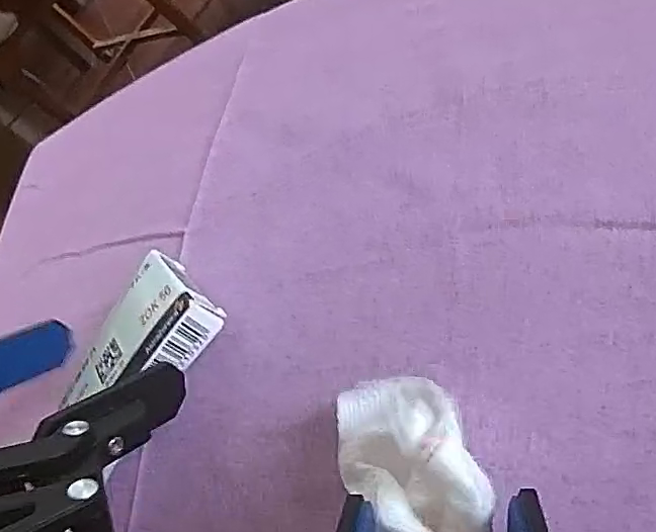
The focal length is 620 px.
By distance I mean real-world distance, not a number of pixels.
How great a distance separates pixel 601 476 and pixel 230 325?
12.8cm

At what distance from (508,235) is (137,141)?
221 millimetres

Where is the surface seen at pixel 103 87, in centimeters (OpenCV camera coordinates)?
(-59.6, -47.5, 151.7)

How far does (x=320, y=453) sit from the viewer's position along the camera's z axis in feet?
0.529

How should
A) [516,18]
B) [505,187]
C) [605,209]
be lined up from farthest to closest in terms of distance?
1. [516,18]
2. [505,187]
3. [605,209]

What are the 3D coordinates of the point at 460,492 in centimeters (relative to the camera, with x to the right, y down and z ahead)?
(2.6, 4.6, 11.9)

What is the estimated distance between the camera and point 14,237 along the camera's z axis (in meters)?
0.367

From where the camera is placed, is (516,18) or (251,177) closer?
(516,18)

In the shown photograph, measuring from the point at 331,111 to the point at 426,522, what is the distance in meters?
0.156

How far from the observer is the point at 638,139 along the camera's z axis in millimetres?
151

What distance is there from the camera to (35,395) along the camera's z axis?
0.265 m

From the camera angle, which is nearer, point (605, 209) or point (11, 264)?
point (605, 209)

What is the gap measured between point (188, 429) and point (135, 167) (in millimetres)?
154

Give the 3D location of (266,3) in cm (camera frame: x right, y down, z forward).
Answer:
(-16.6, -63.4, 141.0)

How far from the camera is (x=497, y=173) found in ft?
0.563

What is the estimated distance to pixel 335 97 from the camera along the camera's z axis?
0.231 m

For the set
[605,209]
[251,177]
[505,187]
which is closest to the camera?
[605,209]

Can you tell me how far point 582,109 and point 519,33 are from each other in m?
0.046

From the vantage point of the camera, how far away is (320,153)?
0.219 metres

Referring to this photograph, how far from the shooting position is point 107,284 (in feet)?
0.865

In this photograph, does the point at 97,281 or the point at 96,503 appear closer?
the point at 96,503

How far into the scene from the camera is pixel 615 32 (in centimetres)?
17.3

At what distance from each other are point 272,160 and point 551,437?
0.149m
